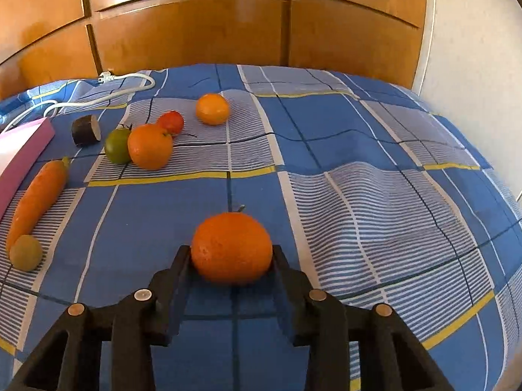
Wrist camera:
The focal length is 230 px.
To pass between the orange at (233, 247) and the green fruit at (117, 146) without going around either, which side of the orange at (233, 247) should the fingers skim past, left or right?
=> Left
After spinning the image a full circle, would the red fruit at (171, 122) lie right or left of centre?
=> Left
Which way, right or left in the camera's view, would the orange at (233, 247) move if kicked on the side turned away from the green fruit at (117, 146)?
=> Left
If a cord tied at the lens exactly reached the orange at (233, 247), would it be too short for the green fruit at (117, 146)?
=> Yes
